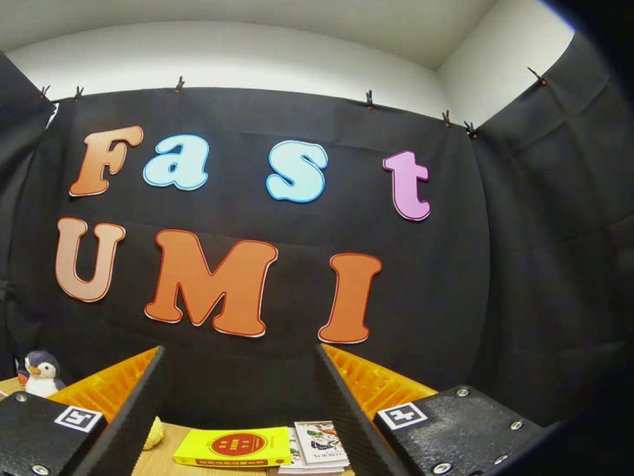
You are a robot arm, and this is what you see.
> I want to know how far the spot at pixel (267, 380) is from the spot at pixel (291, 357). Report lengths in centimetres.
11
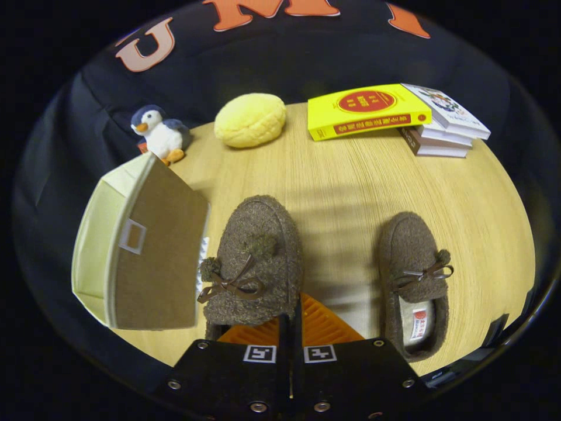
> I want to know how far the yellow bun-shaped cushion at (251, 120) is from the plush penguin at (161, 134). Report lengths in centimetres.
29
